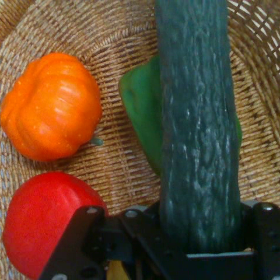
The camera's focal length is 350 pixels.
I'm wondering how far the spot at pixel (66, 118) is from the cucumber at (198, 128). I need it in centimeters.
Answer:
11.0 cm.
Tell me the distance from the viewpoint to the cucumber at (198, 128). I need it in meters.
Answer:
0.148 m.
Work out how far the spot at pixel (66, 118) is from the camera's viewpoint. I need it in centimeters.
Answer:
23.0 cm.
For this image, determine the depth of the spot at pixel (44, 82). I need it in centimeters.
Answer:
23.3 cm.
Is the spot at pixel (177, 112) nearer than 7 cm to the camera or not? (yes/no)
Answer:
No.
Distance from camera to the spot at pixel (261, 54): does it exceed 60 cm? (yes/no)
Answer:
No.
